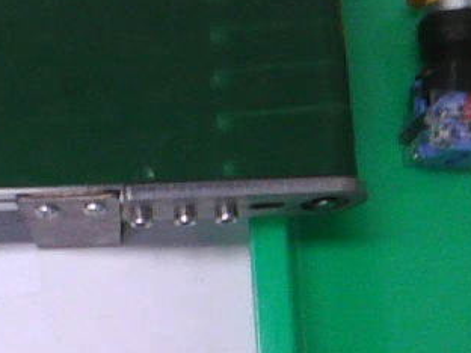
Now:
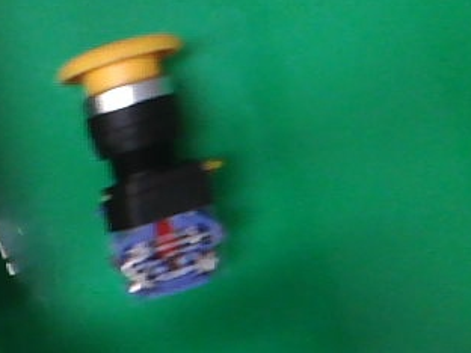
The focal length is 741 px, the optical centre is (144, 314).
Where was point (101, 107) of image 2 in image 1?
[440, 7]
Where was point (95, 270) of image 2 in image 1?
[383, 146]
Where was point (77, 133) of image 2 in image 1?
[397, 45]
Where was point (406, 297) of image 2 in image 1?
out of view
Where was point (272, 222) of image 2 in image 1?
out of view
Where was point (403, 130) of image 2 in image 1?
out of view
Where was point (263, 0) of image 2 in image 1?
out of view
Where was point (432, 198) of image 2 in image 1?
out of view
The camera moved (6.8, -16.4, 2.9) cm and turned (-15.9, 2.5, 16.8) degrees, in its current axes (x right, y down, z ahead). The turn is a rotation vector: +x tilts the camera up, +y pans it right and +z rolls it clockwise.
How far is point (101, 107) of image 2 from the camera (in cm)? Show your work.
Same point in image 1: (440, 7)
Lens distortion: small
Without the rotation = (440, 7) rotated by (15.9, -2.5, -16.8) degrees = (305, -351)
Disparity in y = -351 - 107 = -458 px
Pixels from centre = -351 - 314 = -665 px
Depth = (focal length * move down - pixels from centre * move ahead) / disparity = (741 * (-16.4) - (-665) * 2.9) / (-458) = (-12152.4 - (-1928.5)) / (-458) = -10223.9 / (-458) = 22.3 cm
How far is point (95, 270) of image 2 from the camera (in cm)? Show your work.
Same point in image 1: (383, 146)
Lens distortion: small
Without the rotation = (383, 146) rotated by (15.9, -2.5, -16.8) degrees = (278, -152)
Disparity in y = -152 - 270 = -422 px
Pixels from centre = -152 - 314 = -466 px
Depth = (focal length * move down - pixels from centre * move ahead) / disparity = (741 * (-16.4) - (-466) * 2.9) / (-422) = (-12152.4 - (-1351.4)) / (-422) = -10801 / (-422) = 25.6 cm
